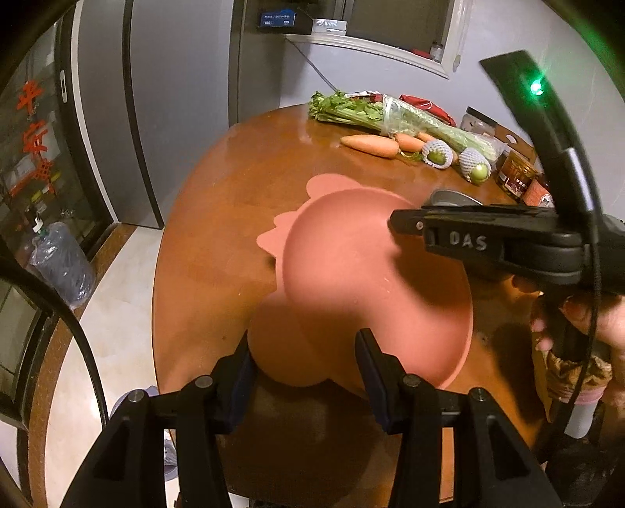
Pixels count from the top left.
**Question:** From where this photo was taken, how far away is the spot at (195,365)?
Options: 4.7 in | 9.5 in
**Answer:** 4.7 in

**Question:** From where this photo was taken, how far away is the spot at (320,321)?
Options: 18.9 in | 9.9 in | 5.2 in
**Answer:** 5.2 in

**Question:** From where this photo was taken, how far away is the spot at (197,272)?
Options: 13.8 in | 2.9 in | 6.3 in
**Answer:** 6.3 in

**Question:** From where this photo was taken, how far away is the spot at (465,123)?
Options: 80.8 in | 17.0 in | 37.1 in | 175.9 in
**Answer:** 17.0 in

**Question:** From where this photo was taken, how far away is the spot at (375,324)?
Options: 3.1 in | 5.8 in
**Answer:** 5.8 in

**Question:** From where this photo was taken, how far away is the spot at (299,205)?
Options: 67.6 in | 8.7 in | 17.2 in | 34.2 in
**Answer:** 8.7 in

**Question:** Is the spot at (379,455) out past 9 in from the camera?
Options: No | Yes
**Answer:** No

